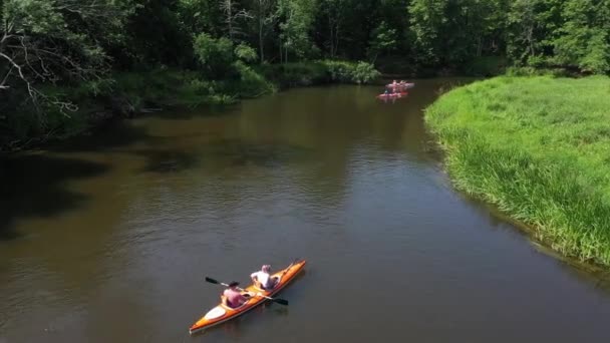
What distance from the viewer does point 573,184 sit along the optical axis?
62.2 ft

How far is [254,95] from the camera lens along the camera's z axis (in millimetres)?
48469

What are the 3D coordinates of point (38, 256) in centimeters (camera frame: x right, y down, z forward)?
(-795, 253, 1648)

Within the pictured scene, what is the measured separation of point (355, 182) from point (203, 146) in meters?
9.96

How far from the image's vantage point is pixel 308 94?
169 ft

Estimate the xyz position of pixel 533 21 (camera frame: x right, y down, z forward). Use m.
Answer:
(27.11, -17.81, 65.56)

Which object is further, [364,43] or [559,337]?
[364,43]

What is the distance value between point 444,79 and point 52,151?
47720 millimetres

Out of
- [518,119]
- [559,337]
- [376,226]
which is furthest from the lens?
[518,119]

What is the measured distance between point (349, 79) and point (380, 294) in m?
47.8

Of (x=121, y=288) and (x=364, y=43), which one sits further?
(x=364, y=43)

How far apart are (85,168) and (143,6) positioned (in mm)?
20046

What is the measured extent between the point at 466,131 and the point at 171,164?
49.2 feet

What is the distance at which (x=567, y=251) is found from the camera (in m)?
17.1

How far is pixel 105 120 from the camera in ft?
117

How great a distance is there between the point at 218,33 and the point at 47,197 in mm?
35145

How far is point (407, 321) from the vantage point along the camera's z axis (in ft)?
44.0

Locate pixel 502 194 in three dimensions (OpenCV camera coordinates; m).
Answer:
(7.42, 0.85, 20.77)

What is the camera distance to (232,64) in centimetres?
4825

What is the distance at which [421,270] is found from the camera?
1612cm

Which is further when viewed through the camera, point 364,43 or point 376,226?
point 364,43

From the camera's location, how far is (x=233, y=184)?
23.7 m

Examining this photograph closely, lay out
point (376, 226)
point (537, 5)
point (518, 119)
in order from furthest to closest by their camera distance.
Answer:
1. point (537, 5)
2. point (518, 119)
3. point (376, 226)
